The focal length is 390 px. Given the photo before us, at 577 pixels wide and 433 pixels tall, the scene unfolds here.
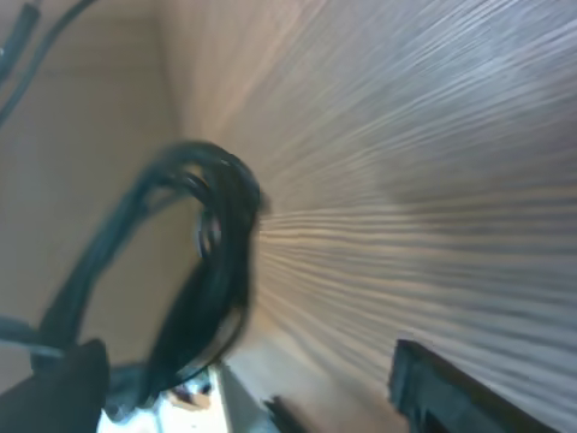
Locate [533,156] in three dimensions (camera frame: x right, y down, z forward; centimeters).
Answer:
(8.2, -2.0, 13.8)

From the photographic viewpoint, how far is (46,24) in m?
0.77

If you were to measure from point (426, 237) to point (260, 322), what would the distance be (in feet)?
1.16

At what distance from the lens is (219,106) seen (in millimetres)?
485

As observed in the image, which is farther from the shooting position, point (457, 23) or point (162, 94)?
point (162, 94)

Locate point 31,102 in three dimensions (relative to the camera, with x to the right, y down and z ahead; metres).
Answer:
(-0.540, -0.240, 0.772)

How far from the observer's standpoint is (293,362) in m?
0.41

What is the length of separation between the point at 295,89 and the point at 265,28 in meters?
0.07

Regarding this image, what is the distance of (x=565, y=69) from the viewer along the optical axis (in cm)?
12.4

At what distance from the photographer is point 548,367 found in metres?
0.15

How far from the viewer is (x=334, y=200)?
26.7cm

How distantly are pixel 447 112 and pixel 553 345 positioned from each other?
0.313ft

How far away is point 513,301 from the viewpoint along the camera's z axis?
0.513ft

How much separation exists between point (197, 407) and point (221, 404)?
145mm

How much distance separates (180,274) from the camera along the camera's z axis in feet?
2.78

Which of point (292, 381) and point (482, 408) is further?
point (292, 381)

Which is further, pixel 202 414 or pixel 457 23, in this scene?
pixel 202 414

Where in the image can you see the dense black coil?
(218, 229)
